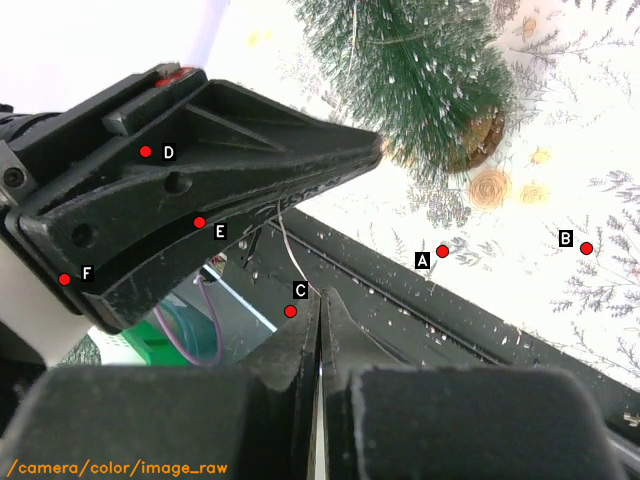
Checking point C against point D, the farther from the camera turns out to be point C.
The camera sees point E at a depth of 14.4 cm.
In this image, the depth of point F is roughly 12.6 cm.
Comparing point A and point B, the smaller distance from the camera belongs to point B.
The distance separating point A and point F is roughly 35.3 cm.
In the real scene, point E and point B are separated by 32.5 cm, point to point.
